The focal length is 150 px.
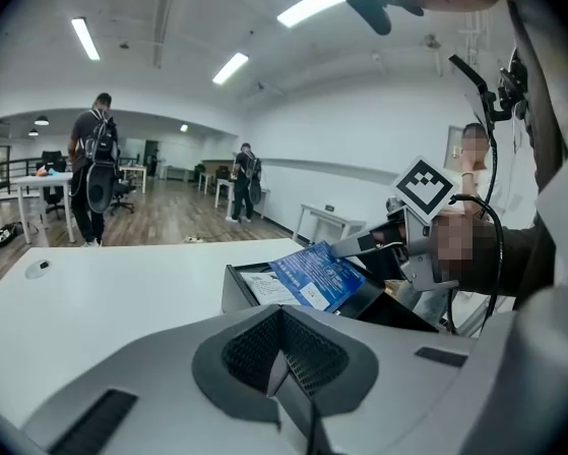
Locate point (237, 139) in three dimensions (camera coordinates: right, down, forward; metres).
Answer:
(-1.381, -2.629, 4.148)

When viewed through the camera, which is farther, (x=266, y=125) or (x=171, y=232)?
(x=266, y=125)

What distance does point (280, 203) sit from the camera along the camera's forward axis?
10.612 feet

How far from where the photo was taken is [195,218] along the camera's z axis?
8.678 ft

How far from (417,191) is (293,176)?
296.2cm

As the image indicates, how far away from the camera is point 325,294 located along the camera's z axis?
0.590ft

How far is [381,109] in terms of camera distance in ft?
5.40

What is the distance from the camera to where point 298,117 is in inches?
106.00

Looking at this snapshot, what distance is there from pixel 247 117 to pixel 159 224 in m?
3.88

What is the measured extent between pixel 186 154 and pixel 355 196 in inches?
223.10

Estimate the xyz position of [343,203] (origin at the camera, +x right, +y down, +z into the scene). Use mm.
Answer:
(906, -370, 2238)

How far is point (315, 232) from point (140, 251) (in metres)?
2.53

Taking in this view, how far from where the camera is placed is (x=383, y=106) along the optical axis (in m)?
1.61

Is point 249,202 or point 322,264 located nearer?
point 322,264

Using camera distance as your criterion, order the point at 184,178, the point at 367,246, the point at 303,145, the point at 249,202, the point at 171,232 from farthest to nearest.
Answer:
1. the point at 184,178
2. the point at 249,202
3. the point at 303,145
4. the point at 171,232
5. the point at 367,246

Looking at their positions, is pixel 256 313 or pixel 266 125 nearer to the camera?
pixel 256 313

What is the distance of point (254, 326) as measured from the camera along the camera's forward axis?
2.84 inches

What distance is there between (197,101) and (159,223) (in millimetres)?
3305

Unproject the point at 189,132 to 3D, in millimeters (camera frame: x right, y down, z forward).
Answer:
(-3261, -3326, 4365)

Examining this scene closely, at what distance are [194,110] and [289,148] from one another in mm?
2752

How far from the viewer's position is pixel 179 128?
13.430ft

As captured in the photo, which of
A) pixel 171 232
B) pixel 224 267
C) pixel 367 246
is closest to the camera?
pixel 367 246

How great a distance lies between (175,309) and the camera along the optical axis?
0.18 meters
